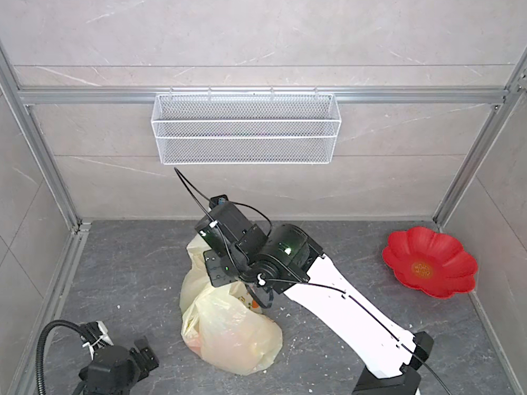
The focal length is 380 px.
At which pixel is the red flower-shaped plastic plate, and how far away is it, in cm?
(433, 263), 112.3 cm
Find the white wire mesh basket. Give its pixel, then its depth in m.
(305, 133), 0.898 m
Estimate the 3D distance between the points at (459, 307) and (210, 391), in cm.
69.8
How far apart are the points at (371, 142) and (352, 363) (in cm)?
59.1
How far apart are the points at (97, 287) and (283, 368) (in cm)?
55.6
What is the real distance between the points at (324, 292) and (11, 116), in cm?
89.5
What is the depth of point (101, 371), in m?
0.592
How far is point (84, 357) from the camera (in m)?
0.942
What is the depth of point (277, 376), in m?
0.907
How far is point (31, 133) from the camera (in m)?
0.987
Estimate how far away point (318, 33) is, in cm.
83.3
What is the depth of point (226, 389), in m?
0.887
